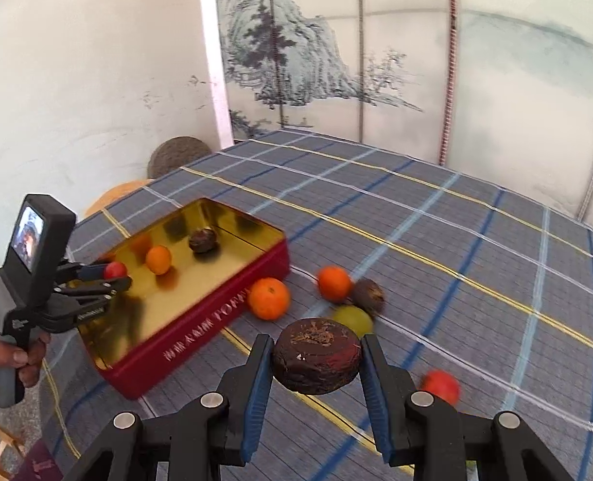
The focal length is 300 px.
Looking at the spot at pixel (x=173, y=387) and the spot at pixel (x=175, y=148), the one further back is the spot at pixel (x=175, y=148).
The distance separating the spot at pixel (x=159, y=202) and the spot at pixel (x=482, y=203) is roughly 59.7 cm.
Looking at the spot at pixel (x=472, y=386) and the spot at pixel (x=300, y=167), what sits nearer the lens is the spot at pixel (x=472, y=386).
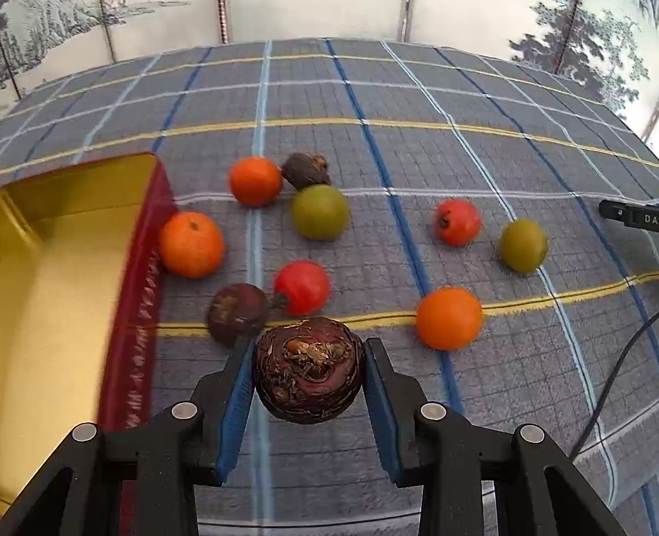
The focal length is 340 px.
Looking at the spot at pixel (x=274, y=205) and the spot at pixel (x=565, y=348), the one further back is the spot at pixel (x=274, y=205).
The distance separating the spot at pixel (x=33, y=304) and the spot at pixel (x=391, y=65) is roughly 52.5 cm.
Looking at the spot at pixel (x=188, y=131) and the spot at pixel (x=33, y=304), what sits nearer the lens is the spot at pixel (x=33, y=304).
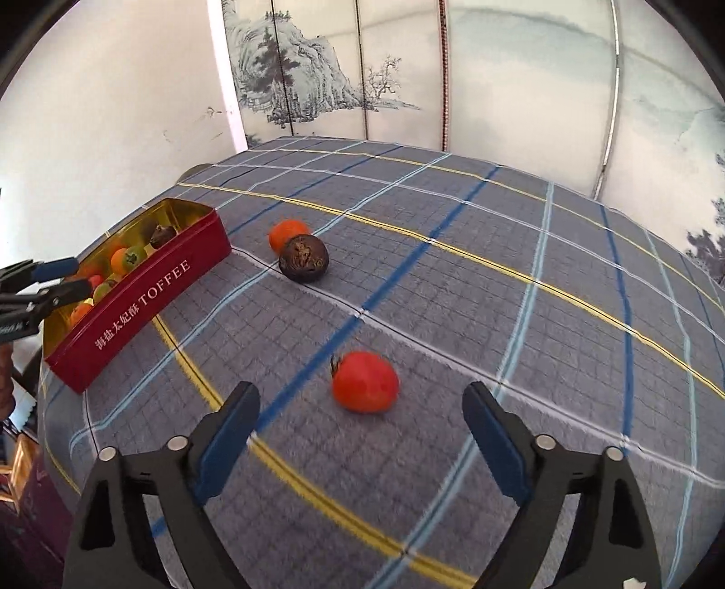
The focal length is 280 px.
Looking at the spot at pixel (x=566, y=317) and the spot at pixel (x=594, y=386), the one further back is the spot at pixel (x=566, y=317).
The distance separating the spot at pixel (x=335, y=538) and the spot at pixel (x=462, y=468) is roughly 7.1 cm.
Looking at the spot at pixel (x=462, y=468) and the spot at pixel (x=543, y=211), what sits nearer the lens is the spot at pixel (x=462, y=468).
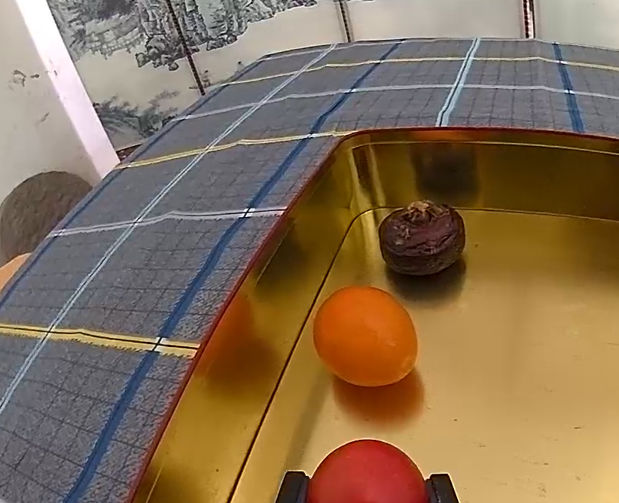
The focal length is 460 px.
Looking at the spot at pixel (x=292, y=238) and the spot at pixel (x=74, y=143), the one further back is the spot at pixel (x=74, y=143).
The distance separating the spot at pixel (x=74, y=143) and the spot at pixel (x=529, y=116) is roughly 169.2 cm.
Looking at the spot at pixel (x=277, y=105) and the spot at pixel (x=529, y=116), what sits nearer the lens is the spot at pixel (x=529, y=116).
